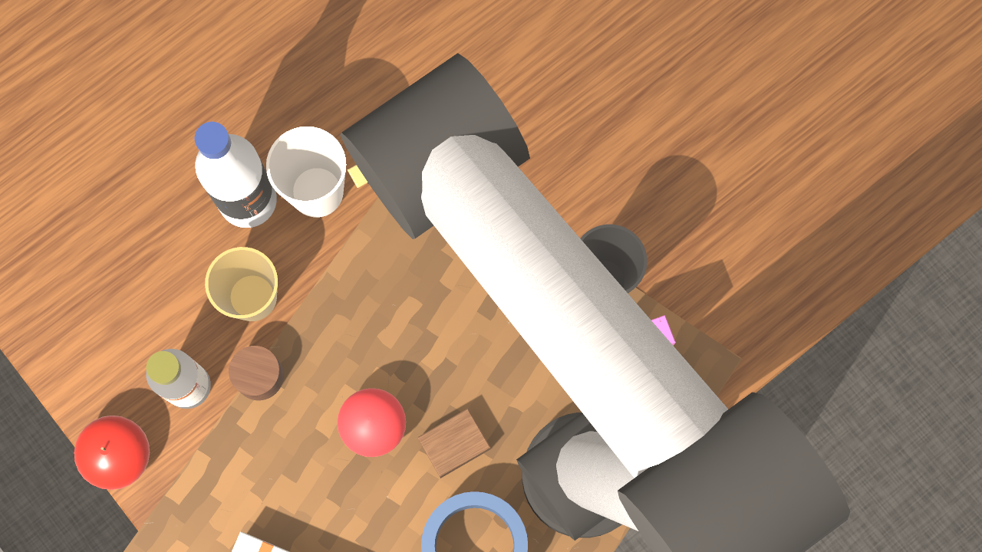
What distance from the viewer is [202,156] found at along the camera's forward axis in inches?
61.84

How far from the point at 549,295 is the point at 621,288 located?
47mm

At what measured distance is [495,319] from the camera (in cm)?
171.4

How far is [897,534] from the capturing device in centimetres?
239.8

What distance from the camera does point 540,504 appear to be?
164.4cm

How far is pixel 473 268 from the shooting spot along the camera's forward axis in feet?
3.709

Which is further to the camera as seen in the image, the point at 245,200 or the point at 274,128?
the point at 274,128

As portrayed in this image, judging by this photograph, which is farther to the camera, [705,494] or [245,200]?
[245,200]

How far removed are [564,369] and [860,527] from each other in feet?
4.768

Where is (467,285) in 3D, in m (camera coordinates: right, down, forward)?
(-0.024, 0.010, 1.721)

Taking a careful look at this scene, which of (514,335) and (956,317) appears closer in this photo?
(514,335)

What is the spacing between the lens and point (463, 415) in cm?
167.1

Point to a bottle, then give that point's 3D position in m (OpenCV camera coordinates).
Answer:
(233, 176), at (-0.238, -0.092, 1.575)

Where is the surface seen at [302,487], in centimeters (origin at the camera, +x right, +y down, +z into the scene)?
(-18.6, 20.9, 168.1)

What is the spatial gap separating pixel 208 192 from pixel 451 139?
0.513 metres

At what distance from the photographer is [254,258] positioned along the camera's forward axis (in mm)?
1667

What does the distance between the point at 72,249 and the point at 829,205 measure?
771 mm

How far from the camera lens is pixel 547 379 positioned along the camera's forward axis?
5.586ft
